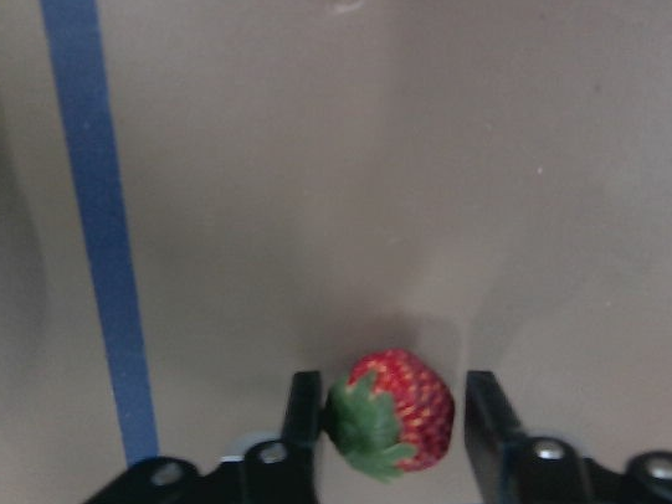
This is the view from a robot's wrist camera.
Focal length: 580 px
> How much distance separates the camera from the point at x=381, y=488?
~19.4 centimetres
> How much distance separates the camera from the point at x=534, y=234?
~14.7 centimetres
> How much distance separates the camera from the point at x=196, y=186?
~13.2 centimetres
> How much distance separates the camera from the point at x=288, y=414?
~13.0 centimetres
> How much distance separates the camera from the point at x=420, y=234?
~14.4 centimetres
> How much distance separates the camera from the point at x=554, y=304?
~15.9 centimetres
